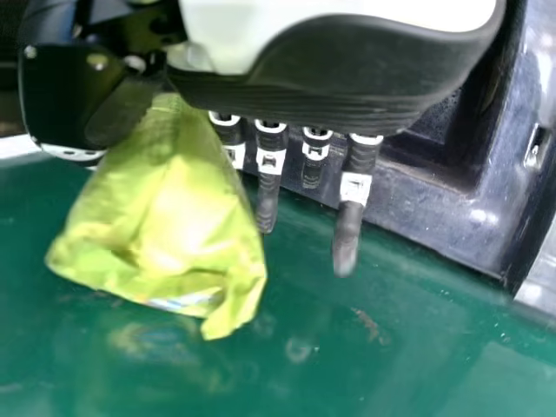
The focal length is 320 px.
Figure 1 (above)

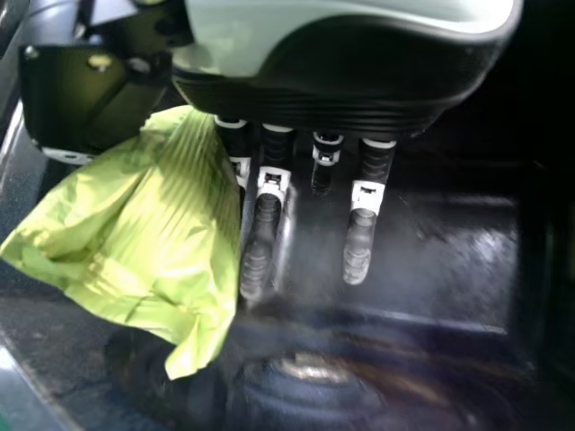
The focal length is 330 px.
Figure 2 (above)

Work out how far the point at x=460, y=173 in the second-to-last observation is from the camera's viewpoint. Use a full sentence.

Along the camera's viewing axis, the point at x=460, y=173 in the second-to-last observation is 7.5 in out.

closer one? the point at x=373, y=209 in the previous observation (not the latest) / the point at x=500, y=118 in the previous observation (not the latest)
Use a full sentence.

Between the point at x=500, y=118 in the previous observation (not the latest) and the point at x=373, y=209 in the previous observation (not the latest), the nearer to the camera turns out to be the point at x=500, y=118 in the previous observation (not the latest).

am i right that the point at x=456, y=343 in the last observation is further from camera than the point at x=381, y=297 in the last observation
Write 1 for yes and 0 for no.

0

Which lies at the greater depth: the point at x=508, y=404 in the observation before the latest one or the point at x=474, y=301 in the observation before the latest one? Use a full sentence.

In terms of distance to the camera, between the point at x=508, y=404 in the observation before the latest one and the point at x=474, y=301 in the observation before the latest one the larger belongs to the point at x=474, y=301 in the observation before the latest one.

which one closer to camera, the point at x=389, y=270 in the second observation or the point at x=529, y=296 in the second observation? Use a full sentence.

Depth-wise, of the point at x=389, y=270 in the second observation and the point at x=529, y=296 in the second observation, the nearer is the point at x=529, y=296 in the second observation.

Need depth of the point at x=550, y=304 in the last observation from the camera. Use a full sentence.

The z-distance from the camera to the point at x=550, y=304 in the last observation is 8.7 in.

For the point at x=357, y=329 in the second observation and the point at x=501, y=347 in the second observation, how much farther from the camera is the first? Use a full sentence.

Taking the point at x=501, y=347 in the second observation as the reference, the point at x=357, y=329 in the second observation is farther away by 2.4 in.

